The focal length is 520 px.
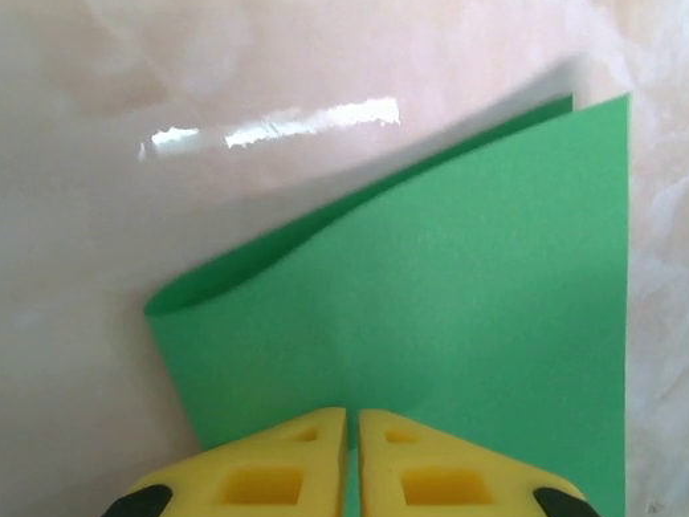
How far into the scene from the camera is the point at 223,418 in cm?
8.3

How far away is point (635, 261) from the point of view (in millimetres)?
134

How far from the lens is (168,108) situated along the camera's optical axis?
2.69 inches

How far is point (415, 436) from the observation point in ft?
0.261

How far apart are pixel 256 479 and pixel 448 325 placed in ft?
0.155

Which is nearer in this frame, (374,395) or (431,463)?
(431,463)

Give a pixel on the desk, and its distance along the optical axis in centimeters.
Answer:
(65, 186), 6.5 centimeters

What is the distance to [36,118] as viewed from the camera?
61 millimetres

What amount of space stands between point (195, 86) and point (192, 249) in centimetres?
2.3

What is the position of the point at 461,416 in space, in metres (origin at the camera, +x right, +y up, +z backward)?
(0.025, -0.033, -0.111)

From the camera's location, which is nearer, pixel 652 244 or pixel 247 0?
pixel 247 0

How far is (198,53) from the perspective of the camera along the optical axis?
6.8 cm

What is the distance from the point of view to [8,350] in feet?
0.216

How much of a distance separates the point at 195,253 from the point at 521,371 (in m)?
0.079

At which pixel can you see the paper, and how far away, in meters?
(463, 292), 0.102 meters

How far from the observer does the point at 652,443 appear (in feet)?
0.537

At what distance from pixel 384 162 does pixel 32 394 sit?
6.2 centimetres

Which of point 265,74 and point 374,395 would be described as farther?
point 374,395

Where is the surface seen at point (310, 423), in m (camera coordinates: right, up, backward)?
(-0.005, -0.026, -0.084)
